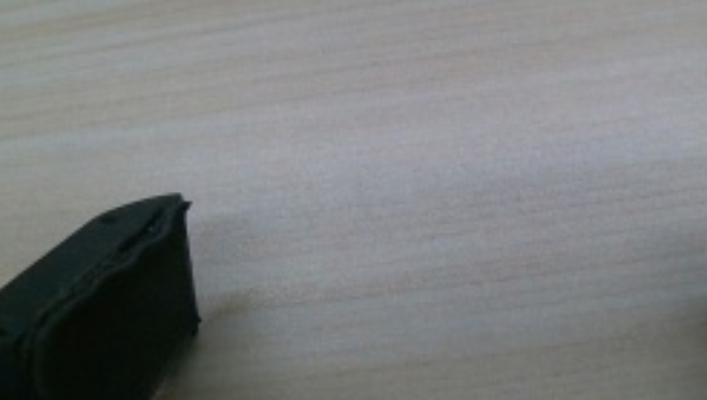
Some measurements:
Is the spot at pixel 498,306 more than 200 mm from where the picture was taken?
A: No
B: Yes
A
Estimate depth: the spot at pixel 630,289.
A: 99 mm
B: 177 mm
A
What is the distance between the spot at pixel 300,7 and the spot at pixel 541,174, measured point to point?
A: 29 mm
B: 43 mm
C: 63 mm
C
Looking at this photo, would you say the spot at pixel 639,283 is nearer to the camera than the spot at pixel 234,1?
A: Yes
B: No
A
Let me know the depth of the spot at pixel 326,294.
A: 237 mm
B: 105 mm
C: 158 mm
B
